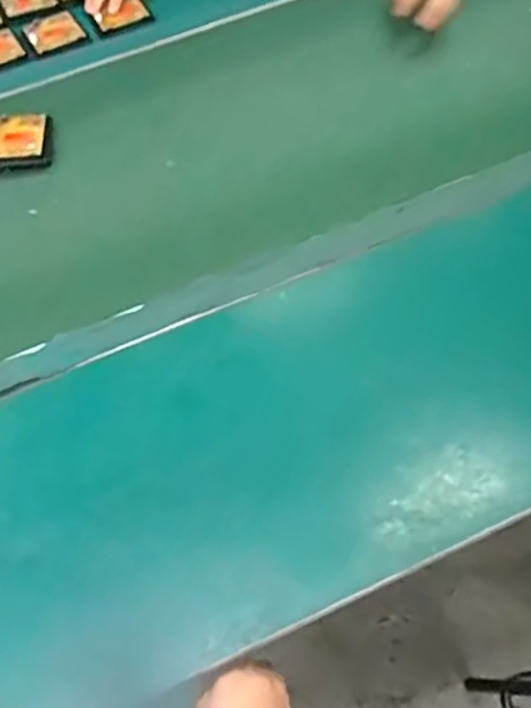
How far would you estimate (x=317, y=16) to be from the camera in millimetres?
973

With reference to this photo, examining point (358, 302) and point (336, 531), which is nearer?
point (336, 531)

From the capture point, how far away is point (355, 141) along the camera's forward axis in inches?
34.32

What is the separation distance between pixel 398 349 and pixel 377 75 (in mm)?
410

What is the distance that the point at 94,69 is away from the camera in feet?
2.979

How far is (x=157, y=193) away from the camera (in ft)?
2.608

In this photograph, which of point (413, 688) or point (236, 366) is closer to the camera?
point (236, 366)

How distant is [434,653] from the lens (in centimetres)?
113.8

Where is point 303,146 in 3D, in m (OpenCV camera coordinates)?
(0.045, -0.248, 0.864)

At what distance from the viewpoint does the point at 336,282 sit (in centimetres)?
73.2

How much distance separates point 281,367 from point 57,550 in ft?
0.868

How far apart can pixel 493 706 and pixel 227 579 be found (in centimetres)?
66.7

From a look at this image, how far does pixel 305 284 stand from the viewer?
72.6 cm

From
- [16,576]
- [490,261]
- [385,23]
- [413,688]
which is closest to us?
[16,576]

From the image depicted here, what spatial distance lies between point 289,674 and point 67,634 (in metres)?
0.689

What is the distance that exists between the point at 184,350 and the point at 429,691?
773mm

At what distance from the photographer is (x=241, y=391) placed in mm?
678

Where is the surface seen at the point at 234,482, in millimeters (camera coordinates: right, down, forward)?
(-29, 118, 652)

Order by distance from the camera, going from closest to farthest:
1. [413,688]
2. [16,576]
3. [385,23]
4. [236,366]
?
[16,576], [236,366], [385,23], [413,688]

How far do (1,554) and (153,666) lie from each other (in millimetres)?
163

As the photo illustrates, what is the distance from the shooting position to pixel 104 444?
639 mm

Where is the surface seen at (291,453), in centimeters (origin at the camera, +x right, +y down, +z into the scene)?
(2.5, 9.4, 67.3)

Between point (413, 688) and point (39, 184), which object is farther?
point (413, 688)
